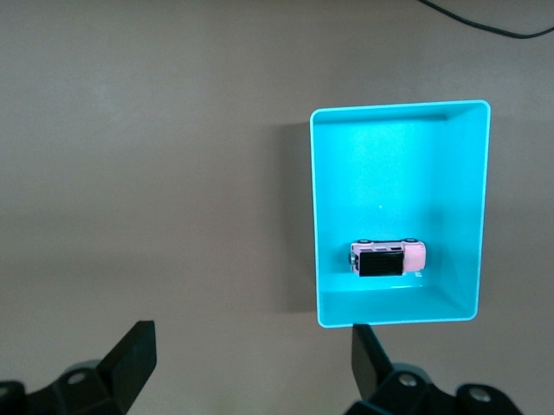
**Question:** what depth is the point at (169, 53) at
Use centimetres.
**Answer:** 52.9 centimetres.

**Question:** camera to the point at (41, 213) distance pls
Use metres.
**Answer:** 0.581 metres.

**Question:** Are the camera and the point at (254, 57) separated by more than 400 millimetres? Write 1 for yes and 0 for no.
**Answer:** 1

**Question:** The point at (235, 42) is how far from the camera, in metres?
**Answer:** 0.525 metres.

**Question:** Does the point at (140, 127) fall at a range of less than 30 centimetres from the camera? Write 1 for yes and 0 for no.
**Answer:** 0

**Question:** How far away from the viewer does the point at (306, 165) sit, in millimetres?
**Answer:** 560 millimetres.

